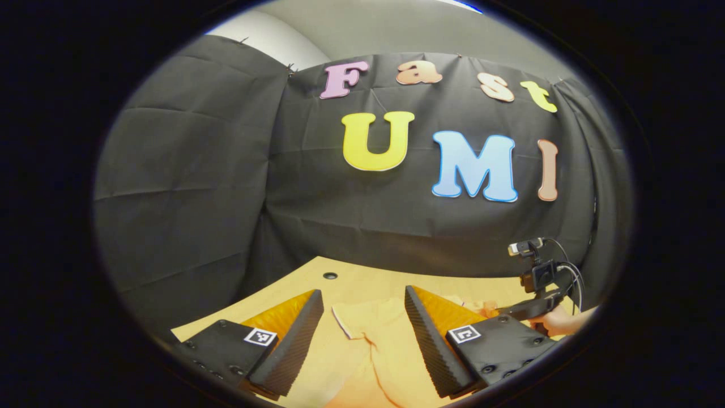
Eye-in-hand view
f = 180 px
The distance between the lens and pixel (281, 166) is 40.3 inches.
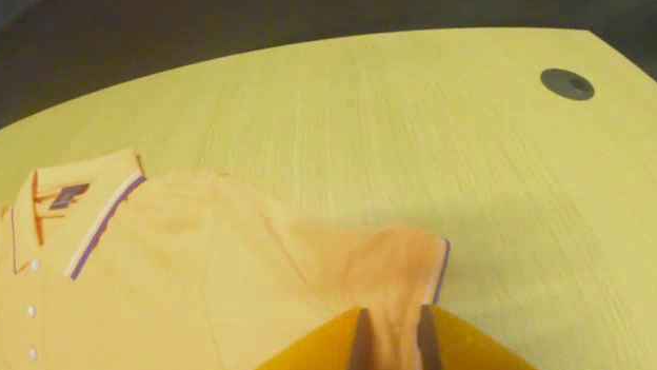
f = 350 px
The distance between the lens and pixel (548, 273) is 5.1 inches.
